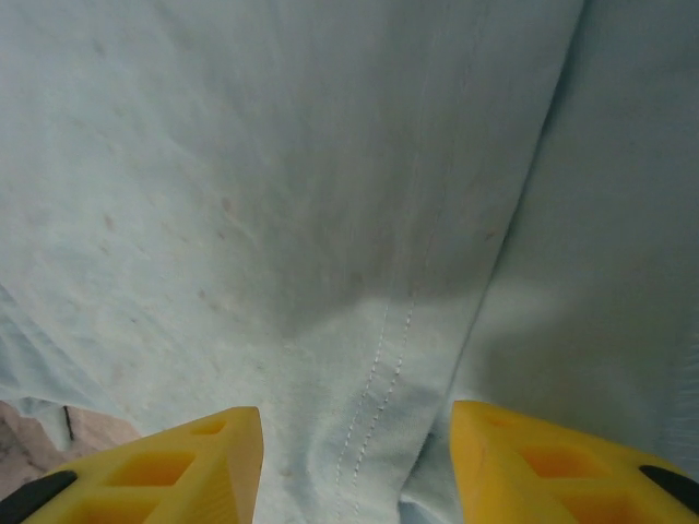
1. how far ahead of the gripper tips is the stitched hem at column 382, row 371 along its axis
1.4 centimeters
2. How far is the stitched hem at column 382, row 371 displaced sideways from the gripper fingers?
right 0.7 centimeters
